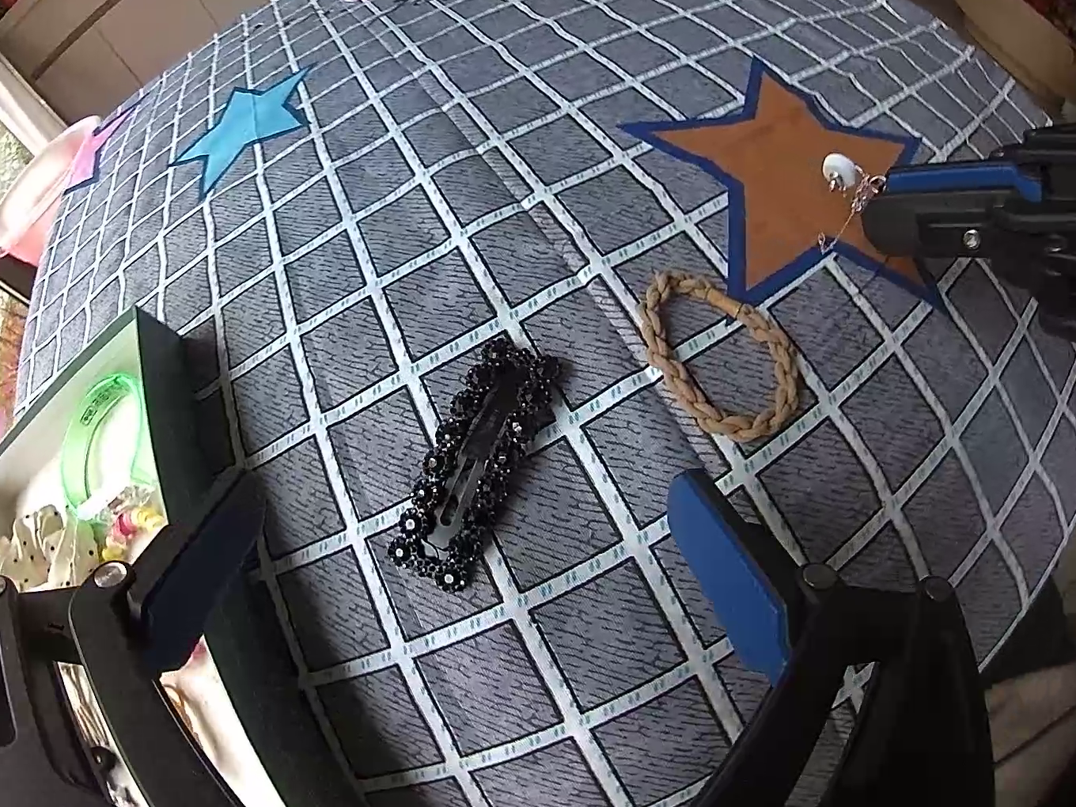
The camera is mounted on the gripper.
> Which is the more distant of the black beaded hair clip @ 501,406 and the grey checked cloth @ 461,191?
the grey checked cloth
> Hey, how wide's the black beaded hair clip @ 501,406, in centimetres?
2.6 cm
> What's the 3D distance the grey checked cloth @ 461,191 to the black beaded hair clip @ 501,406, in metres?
0.100 m
